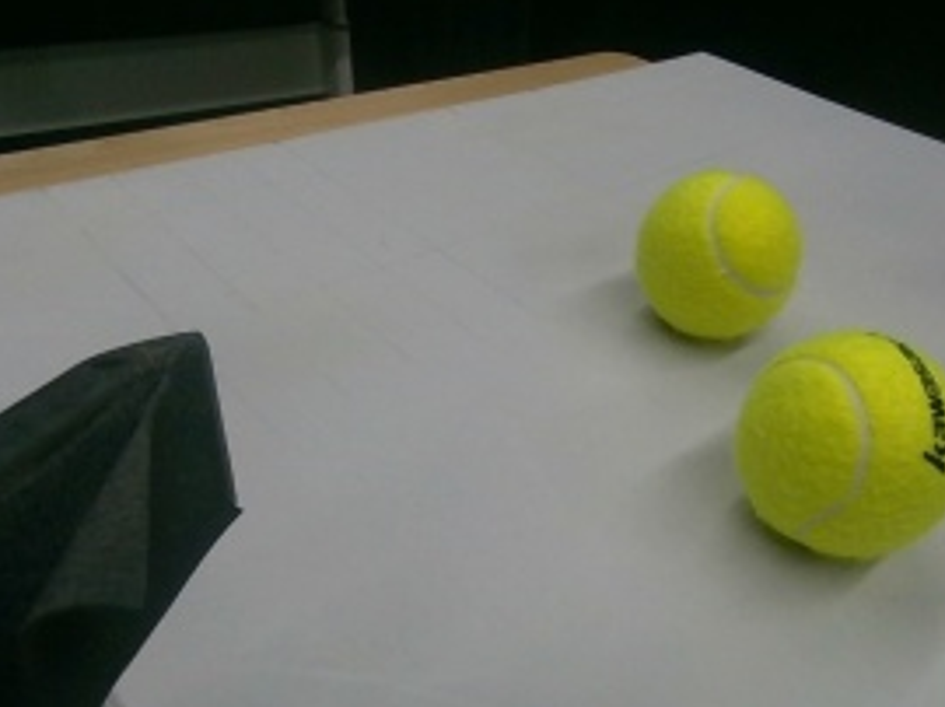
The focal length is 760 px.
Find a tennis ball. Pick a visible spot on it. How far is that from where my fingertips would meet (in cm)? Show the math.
Where the fingertips would meet: pixel (600, 377), depth ≈ 10.8 cm
Tennis ball: pixel (852, 421), depth ≈ 19.6 cm
Forward = object depth - fingertip depth = 19.6 - 10.8 = 8.8 cm
Right of the fingertips ≈ 6.9 cm
Down from the fingertips ≈ 0.8 cm
Straight-line distance = sqrt(forward^2 + right^2 + down^2) = sqrt(8.8^2 + 6.9^2 + 0.8^2) = 11.2 cm
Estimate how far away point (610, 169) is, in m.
0.452
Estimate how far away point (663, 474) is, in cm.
25.6
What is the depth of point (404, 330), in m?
0.302
